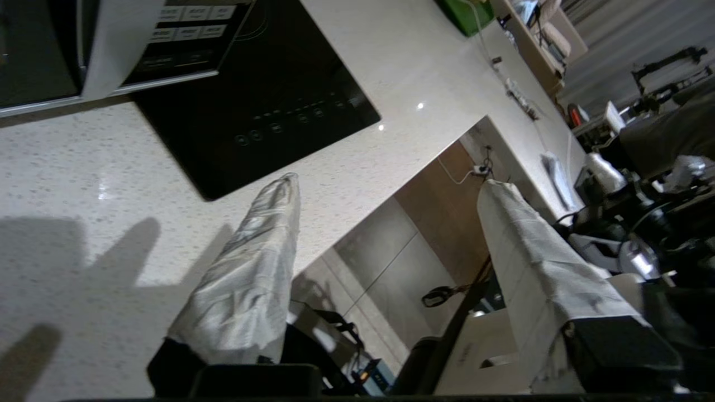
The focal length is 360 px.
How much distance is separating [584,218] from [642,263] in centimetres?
10.4

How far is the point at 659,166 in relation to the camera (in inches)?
70.33

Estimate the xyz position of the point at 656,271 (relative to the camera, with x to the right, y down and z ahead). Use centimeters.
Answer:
(45.8, 10.3, 56.3)

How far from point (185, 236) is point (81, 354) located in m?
0.103

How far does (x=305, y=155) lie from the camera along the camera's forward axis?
413 millimetres

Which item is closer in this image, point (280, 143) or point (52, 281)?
point (52, 281)

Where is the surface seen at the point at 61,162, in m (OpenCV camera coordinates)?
(-0.216, -0.030, 0.262)

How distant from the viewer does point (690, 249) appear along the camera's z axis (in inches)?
20.63

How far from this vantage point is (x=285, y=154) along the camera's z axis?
1.295 feet

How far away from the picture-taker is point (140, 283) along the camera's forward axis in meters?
0.265

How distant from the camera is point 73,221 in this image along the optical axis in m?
0.253

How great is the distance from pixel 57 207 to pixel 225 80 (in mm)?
198

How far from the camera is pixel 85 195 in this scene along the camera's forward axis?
10.38 inches

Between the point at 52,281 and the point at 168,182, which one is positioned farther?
the point at 168,182

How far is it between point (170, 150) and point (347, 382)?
0.894 m

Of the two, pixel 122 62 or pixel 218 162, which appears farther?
pixel 218 162

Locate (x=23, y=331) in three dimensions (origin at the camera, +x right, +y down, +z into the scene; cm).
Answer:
(-20.1, 7.6, 21.7)

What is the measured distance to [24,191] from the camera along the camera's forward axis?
24.3cm

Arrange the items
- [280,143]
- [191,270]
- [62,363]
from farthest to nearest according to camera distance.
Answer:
[280,143] → [191,270] → [62,363]

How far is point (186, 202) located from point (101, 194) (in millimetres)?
60

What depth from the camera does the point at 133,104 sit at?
12.32 inches

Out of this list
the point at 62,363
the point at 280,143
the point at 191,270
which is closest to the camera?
the point at 62,363

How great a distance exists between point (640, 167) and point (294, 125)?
2.069 meters
